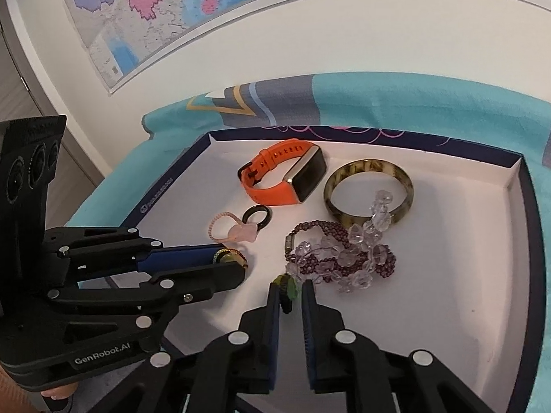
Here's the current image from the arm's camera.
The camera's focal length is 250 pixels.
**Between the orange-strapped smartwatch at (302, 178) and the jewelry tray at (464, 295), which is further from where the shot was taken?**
The orange-strapped smartwatch

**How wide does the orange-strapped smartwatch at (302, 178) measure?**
6.2 centimeters

